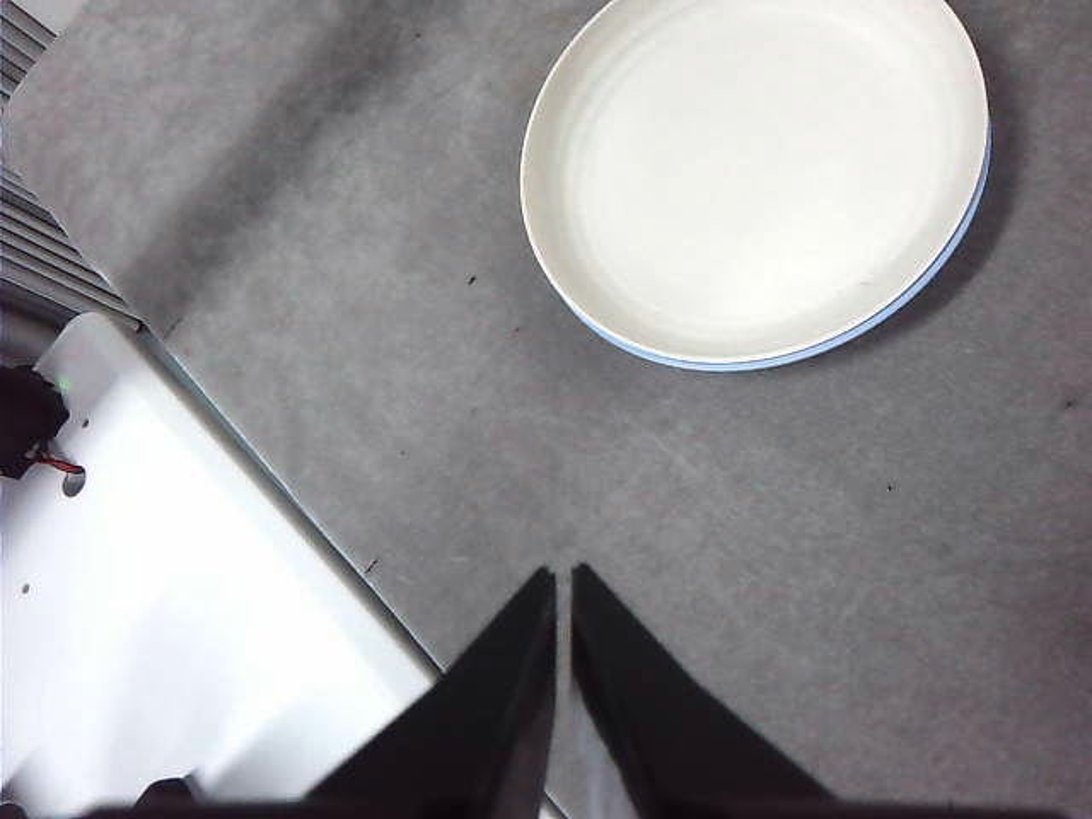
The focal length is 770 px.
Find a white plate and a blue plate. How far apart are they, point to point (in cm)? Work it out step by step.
White plate: at (751, 173), depth ≈ 36.2 cm
Blue plate: at (956, 231), depth ≈ 29.9 cm
Gap across the image ≈ 7.6 cm
Depth gap = 36.2 − 29.9 = 6.3 cm
Total distance = √(gap across the image² + depth gap²) = √(7.6² + 6.3²) = 9.9 cm
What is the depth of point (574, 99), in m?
0.393
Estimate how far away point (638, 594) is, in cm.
33.2
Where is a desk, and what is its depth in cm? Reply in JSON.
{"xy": [821, 562], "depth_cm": 30.9}
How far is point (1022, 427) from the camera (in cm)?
29.6
